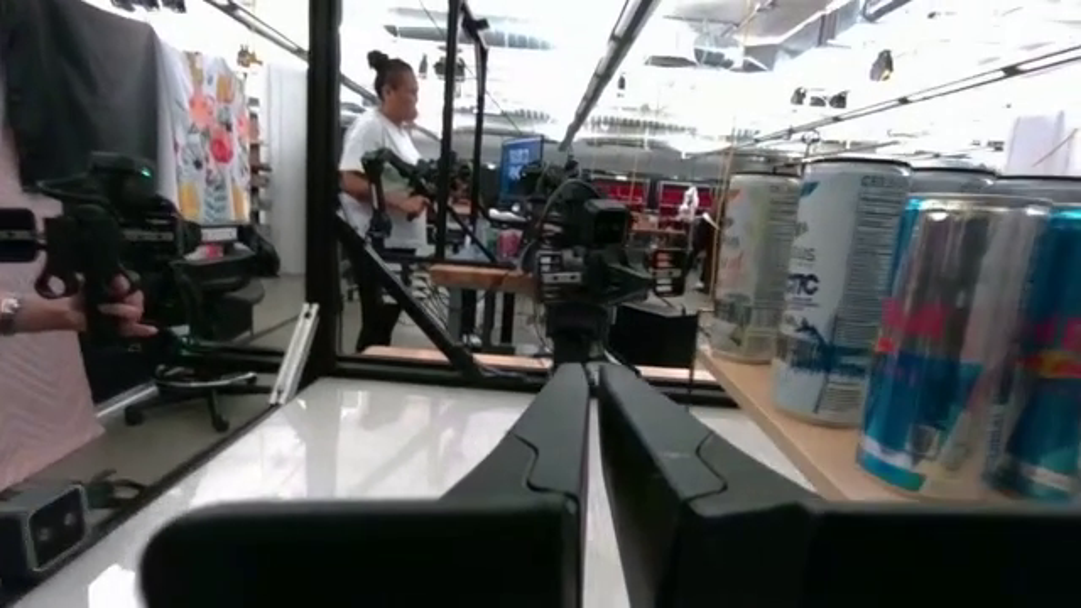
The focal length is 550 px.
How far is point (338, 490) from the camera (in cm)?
48.2
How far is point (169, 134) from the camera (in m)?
2.607
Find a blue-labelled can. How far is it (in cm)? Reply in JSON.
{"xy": [1034, 472], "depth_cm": 25.2}
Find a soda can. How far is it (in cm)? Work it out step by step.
Position in the image: (853, 191)
Edges: (805, 418), (861, 159)
Apparent size = sqrt((861 - 805)^2 + (418 - 159)^2) = 265 px
True size ≈ 15.7 cm
Distance = focal length * true size / apparent size = 550 * 15.7 / 265 = 32.6 cm
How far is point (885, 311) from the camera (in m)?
0.265
